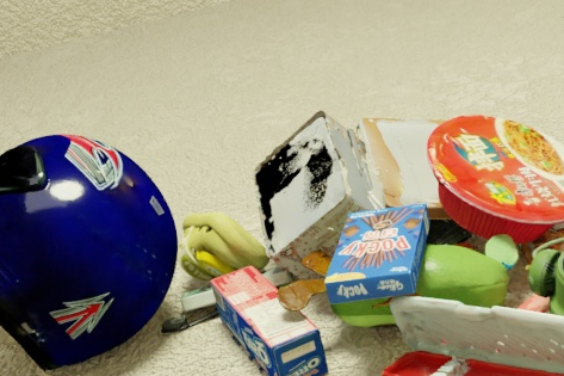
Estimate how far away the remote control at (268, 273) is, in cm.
130.5
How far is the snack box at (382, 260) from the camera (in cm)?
109.3
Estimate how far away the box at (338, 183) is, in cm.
130.5
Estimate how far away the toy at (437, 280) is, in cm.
115.7
